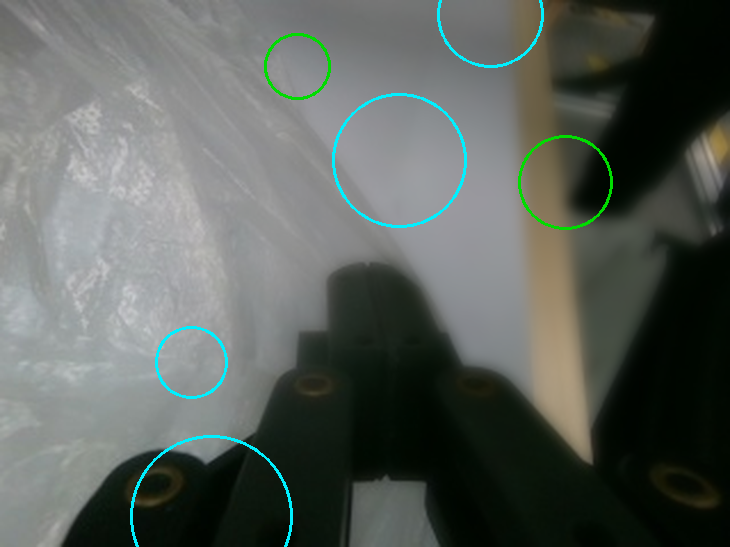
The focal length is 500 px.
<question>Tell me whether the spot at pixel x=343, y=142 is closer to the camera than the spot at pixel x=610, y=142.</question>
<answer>Yes</answer>
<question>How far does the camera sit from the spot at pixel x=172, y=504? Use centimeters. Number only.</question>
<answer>5.3</answer>
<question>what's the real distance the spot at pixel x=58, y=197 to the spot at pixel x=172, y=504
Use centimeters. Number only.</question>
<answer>9.3</answer>
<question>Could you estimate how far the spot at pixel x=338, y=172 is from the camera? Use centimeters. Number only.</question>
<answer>13.6</answer>
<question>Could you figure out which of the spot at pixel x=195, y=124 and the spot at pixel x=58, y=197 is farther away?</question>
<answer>spot at pixel x=195, y=124</answer>
